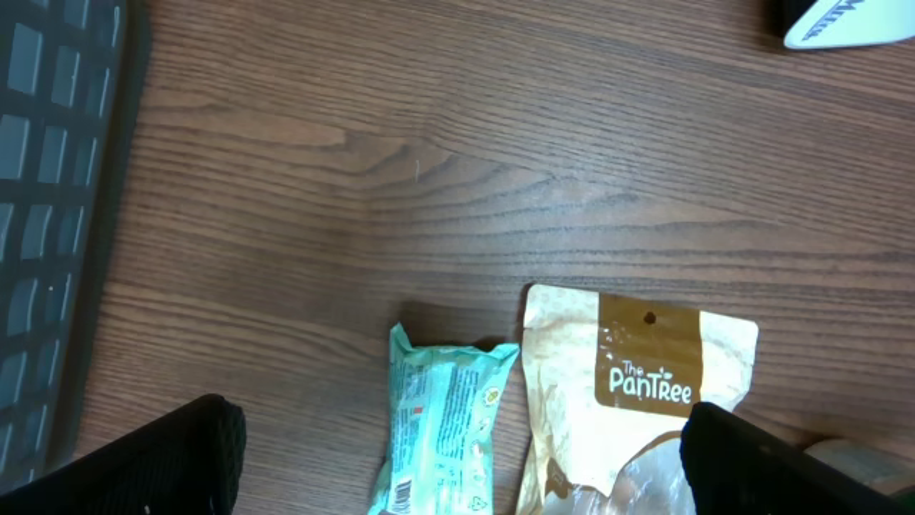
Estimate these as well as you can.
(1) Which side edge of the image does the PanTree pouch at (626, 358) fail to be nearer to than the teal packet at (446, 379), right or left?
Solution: Left
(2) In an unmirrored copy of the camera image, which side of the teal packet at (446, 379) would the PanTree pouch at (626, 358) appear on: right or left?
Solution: Right
